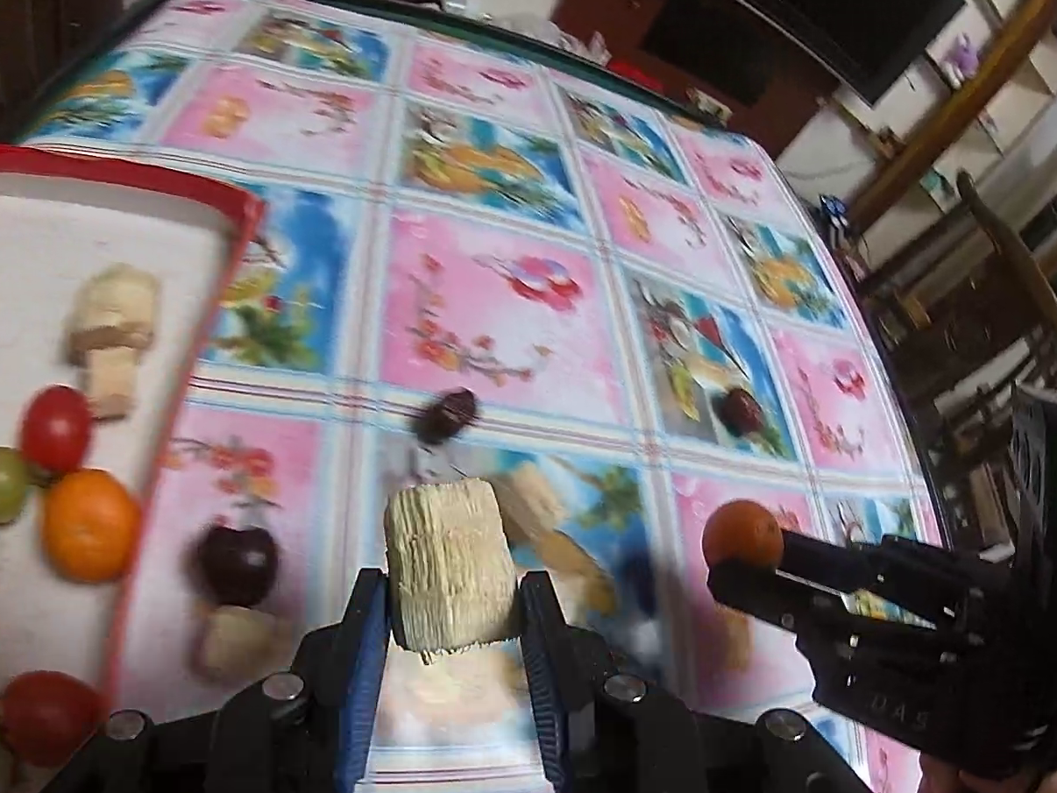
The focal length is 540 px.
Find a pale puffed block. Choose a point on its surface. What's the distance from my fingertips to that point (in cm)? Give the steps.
Where the fingertips would meet: pixel (454, 586), depth ≈ 13.1 cm
Pale puffed block: pixel (452, 574), depth ≈ 10.3 cm
Ahead = object depth - fingertip depth = 10.3 - 13.1 = -2.8 cm
Right of the fingertips ≈ 0.0 cm
Down from the fingertips ≈ -1.0 cm
Straight-line distance = √(ahead² + right² + down²) = √((-2.8)² + 0.0² + (-1.0)²) = 3.0 cm
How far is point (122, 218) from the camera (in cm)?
21.1
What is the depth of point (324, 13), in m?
0.39
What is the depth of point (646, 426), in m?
0.27
